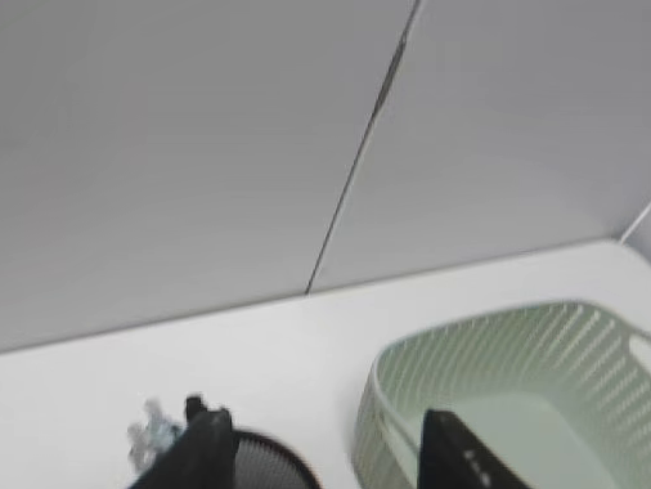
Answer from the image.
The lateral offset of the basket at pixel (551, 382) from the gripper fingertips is 174 mm to the right.
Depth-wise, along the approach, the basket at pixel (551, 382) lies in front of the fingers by 318 mm.
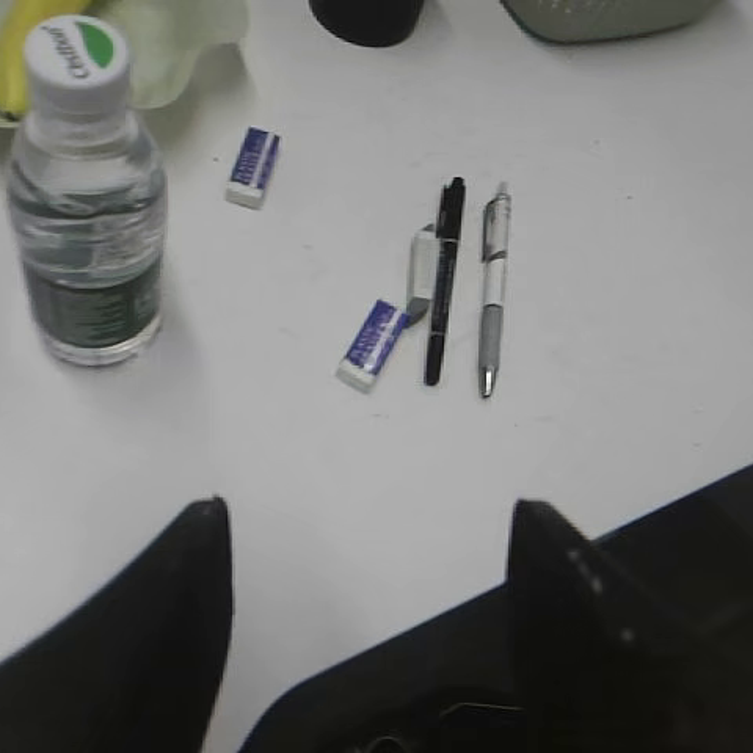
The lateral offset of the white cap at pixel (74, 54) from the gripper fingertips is 86 mm to the left.
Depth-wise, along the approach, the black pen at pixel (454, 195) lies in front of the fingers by 361 mm.
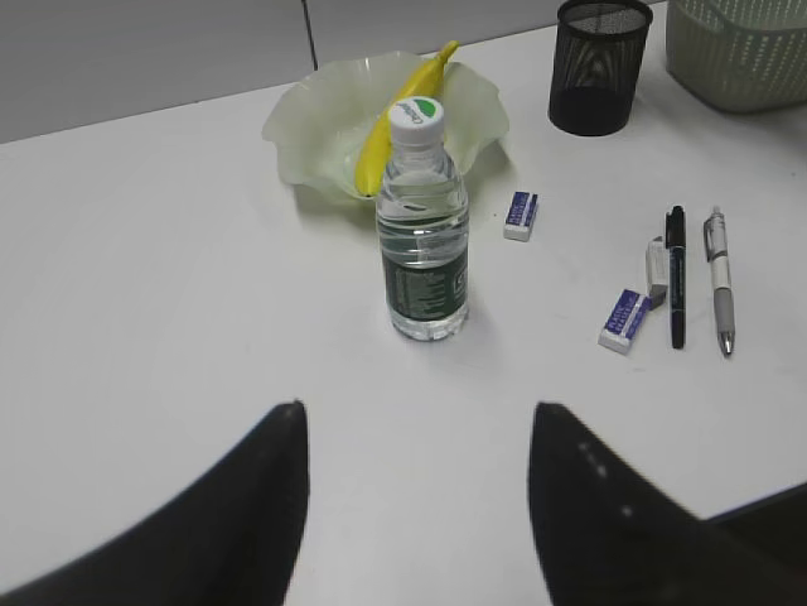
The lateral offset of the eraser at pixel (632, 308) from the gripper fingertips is 157 mm to the right.
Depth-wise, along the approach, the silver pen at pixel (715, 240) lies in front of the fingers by 365 mm.
